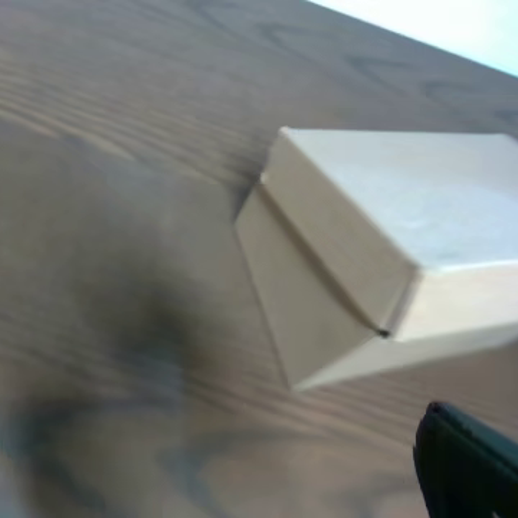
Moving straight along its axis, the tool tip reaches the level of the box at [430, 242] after 0.12 metres.
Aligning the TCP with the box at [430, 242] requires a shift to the right.
